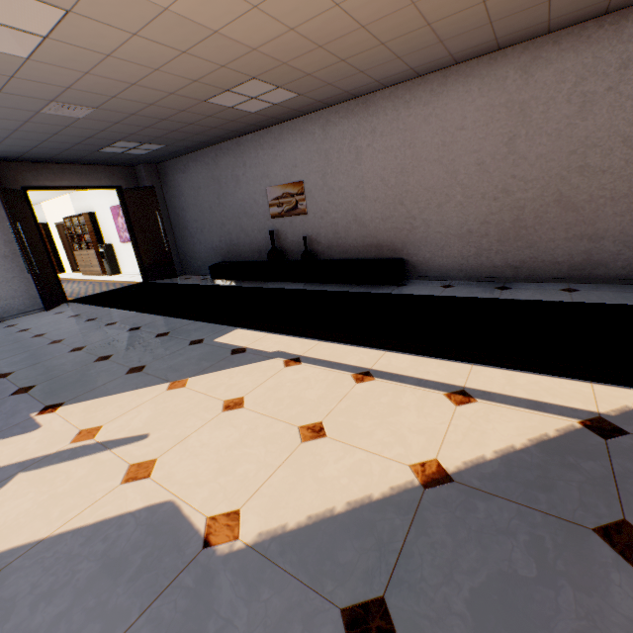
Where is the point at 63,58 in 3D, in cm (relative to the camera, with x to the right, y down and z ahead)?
(-243, -247, 304)

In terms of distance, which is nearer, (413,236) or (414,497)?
(414,497)

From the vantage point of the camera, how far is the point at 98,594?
127 centimetres

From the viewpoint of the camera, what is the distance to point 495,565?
1.21 m

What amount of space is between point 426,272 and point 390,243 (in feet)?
2.68

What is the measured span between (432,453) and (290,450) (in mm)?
823

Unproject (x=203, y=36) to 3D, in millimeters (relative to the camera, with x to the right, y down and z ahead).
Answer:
(-1055, -2611, 2947)

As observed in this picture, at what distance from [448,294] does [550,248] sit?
1499 mm

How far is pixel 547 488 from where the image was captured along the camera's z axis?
1485 millimetres

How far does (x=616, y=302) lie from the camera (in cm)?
354

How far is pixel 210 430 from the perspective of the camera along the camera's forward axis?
219 cm

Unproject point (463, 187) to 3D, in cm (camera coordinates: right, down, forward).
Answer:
(220, -193, 474)

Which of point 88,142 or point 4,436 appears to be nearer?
point 4,436

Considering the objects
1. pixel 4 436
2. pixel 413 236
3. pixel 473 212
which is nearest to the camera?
pixel 4 436

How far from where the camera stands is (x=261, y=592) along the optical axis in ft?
3.97

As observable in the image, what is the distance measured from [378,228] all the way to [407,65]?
7.54ft

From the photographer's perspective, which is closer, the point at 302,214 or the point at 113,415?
the point at 113,415

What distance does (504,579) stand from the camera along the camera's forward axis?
1.16m

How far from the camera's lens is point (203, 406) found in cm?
250

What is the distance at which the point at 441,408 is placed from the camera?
2125 mm

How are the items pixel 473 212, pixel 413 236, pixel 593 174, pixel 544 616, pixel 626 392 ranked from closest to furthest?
pixel 544 616 < pixel 626 392 < pixel 593 174 < pixel 473 212 < pixel 413 236

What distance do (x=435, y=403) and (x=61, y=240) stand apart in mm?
16768

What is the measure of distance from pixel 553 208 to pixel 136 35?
16.7 feet
